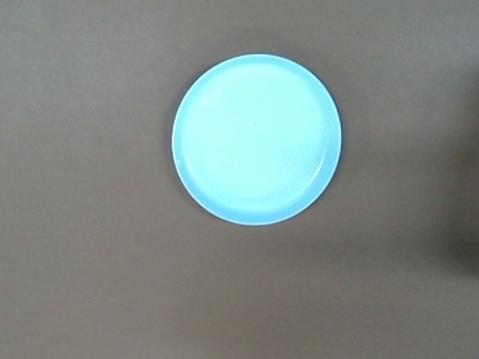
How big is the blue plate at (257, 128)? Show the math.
True span ≈ 18.4 cm
Edges: (256, 54), (256, 224)
Apparent span = 224 - 54 = 170 px
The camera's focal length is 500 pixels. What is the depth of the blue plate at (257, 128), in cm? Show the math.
Distance = focal length · true span / apparent span = 500 · 18.4 / 170 = 54.1 cm
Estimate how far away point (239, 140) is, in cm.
56.1
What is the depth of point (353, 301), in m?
0.613
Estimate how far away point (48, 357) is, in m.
0.654
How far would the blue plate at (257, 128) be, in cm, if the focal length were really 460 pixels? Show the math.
Distance = focal length · true span / apparent span = 460 · 18.4 / 170 = 49.8 cm
